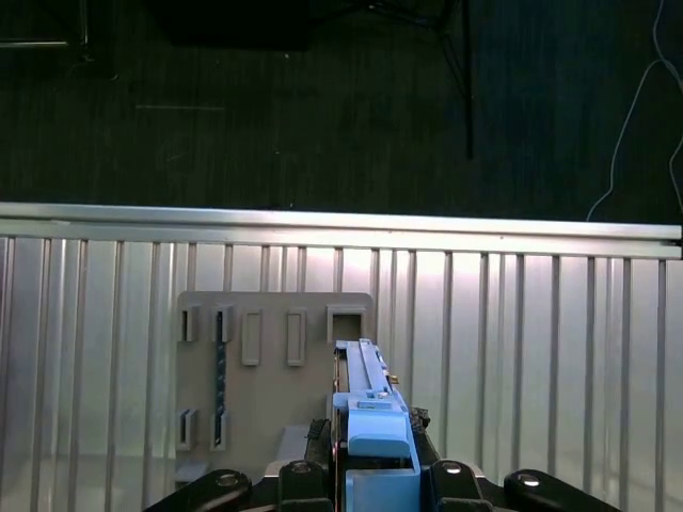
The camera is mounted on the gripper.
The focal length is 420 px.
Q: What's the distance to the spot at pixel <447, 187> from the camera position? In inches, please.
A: The spot at pixel <447, 187> sits about 50.1 inches away.
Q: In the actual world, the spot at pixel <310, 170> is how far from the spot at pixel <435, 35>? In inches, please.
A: Approximately 22.1 inches.
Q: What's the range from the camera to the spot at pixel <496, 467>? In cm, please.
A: Roughly 45.8 centimeters.
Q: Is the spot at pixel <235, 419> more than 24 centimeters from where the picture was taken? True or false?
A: True.
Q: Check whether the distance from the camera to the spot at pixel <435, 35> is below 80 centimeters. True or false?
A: False.
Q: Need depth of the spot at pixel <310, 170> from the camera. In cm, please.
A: About 127.0 centimeters from the camera.
